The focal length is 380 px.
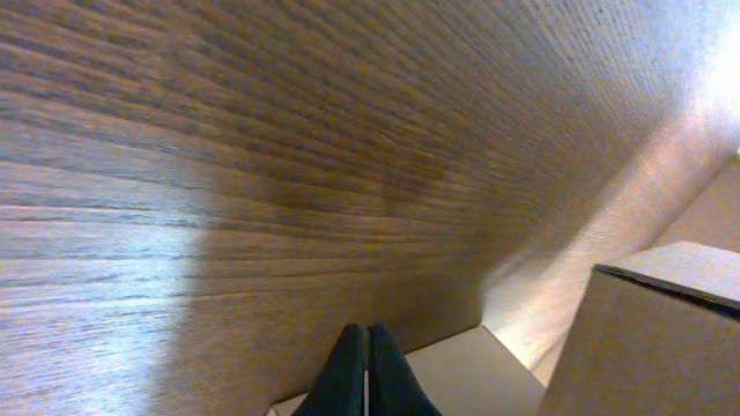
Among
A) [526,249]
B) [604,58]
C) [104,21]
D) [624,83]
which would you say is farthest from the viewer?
[526,249]

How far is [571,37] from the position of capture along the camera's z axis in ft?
0.435

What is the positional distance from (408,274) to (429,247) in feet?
0.050

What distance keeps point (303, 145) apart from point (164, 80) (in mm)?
33

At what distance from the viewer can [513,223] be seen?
0.208 metres

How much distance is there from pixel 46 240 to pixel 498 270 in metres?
0.229

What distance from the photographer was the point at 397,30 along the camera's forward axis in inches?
3.44

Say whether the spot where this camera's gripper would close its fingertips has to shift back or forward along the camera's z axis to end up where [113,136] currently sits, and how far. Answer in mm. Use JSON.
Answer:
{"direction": "back", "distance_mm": 29}

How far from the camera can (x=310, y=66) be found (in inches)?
3.15

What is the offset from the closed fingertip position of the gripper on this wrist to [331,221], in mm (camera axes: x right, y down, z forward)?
(-11, -30, 19)

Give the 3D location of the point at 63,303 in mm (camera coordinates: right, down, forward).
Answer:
(-65, 20, 79)

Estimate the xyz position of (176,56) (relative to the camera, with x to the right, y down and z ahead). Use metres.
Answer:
(-0.034, -0.026, 0.064)

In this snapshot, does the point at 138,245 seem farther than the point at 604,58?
No

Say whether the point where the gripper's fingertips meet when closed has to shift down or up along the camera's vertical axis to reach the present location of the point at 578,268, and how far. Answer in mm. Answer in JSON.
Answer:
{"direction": "down", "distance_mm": 32}

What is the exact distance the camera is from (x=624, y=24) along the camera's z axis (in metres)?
0.149

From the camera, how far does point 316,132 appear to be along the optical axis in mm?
91

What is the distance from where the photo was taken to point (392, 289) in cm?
16.7

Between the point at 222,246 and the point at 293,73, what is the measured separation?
0.047 metres

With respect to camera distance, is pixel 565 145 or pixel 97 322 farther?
pixel 565 145

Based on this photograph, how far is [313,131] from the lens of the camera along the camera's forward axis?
0.090 metres

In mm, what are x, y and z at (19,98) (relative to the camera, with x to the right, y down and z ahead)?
(-52, -16, 55)

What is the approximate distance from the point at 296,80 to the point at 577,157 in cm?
18.1

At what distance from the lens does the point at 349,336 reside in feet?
0.272

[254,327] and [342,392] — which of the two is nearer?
[342,392]

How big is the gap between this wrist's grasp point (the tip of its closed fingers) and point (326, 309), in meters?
0.051

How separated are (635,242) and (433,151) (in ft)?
1.939

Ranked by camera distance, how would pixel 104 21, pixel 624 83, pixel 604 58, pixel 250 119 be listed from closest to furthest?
pixel 104 21
pixel 250 119
pixel 604 58
pixel 624 83
